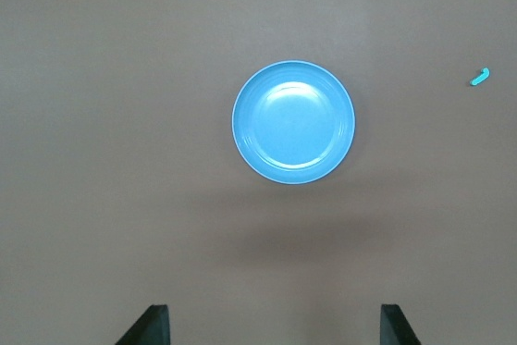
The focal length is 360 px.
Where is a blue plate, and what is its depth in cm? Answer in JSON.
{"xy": [292, 113], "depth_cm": 59.1}
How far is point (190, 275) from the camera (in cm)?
66.1
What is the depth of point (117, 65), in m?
0.580
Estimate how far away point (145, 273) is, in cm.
66.1
